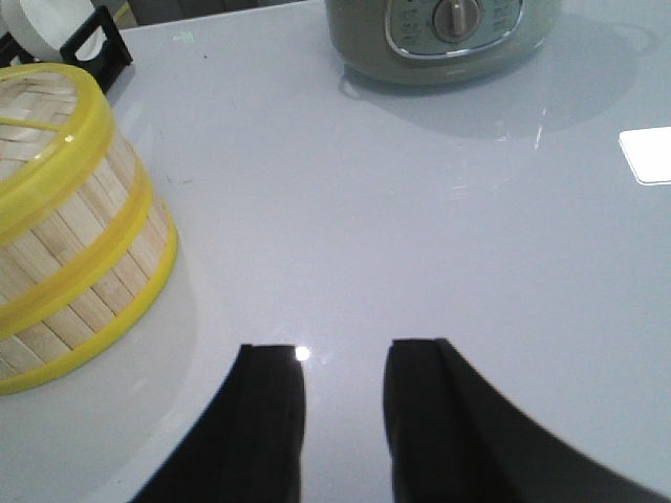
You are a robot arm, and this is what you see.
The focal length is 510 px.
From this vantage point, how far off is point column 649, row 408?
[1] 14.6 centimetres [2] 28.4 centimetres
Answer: 2
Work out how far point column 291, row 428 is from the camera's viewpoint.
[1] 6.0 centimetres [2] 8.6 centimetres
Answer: 2
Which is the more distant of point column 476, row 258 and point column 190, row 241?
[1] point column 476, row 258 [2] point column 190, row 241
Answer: 2
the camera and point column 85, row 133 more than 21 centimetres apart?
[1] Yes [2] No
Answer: 1
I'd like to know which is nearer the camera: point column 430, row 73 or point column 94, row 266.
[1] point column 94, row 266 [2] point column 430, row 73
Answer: 1
